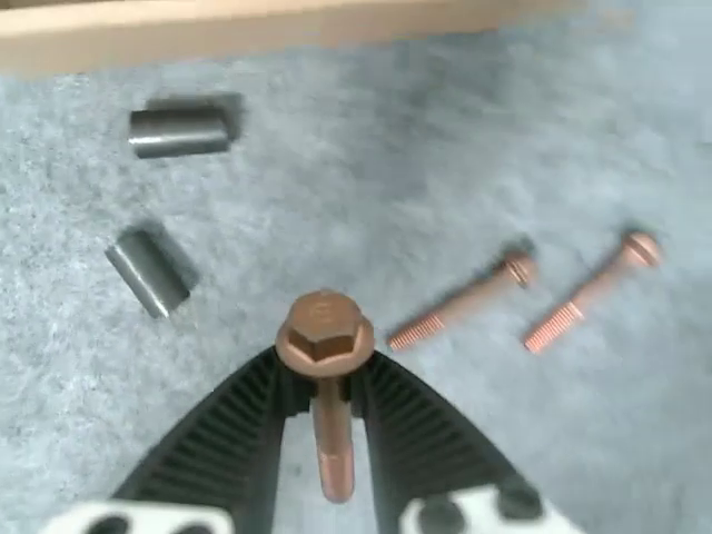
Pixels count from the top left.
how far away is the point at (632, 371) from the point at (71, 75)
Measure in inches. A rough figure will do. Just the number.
11
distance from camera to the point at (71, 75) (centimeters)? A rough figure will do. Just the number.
19
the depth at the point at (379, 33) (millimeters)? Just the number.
182
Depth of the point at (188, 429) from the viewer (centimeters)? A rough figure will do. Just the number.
9
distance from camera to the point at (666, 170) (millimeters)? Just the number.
232
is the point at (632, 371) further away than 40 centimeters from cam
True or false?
False.
